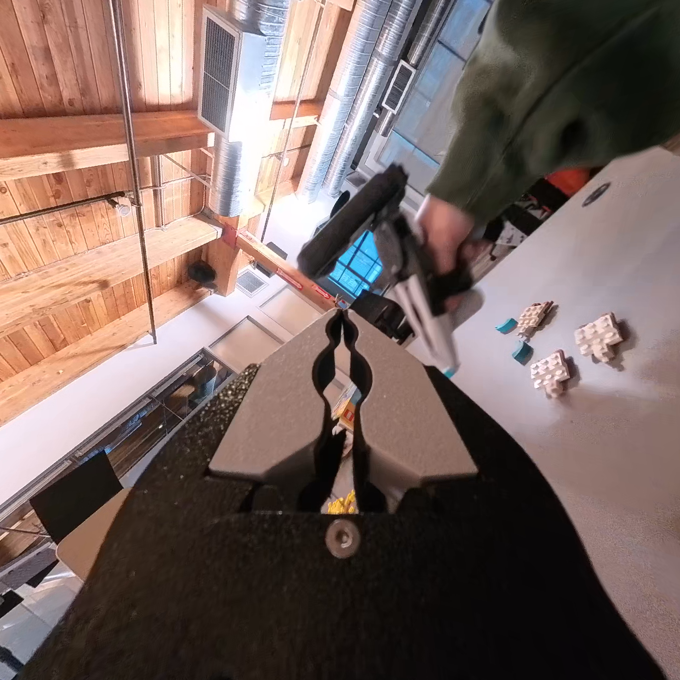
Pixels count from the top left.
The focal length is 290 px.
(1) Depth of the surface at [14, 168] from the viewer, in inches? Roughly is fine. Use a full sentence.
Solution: Relative to the camera, the surface at [14, 168] sits at a depth of 69 in.
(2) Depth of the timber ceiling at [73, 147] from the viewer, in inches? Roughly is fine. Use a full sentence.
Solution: Relative to the camera, the timber ceiling at [73, 147] sits at a depth of 77 in.
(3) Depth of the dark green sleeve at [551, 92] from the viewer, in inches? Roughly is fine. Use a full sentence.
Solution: Relative to the camera, the dark green sleeve at [551, 92] sits at a depth of 6 in.
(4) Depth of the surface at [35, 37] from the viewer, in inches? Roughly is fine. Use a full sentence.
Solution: Relative to the camera, the surface at [35, 37] sits at a depth of 69 in.
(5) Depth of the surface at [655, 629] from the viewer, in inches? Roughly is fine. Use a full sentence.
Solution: Relative to the camera, the surface at [655, 629] sits at a depth of 4 in.
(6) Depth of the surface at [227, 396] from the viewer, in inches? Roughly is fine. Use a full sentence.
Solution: Relative to the camera, the surface at [227, 396] sits at a depth of 3 in.
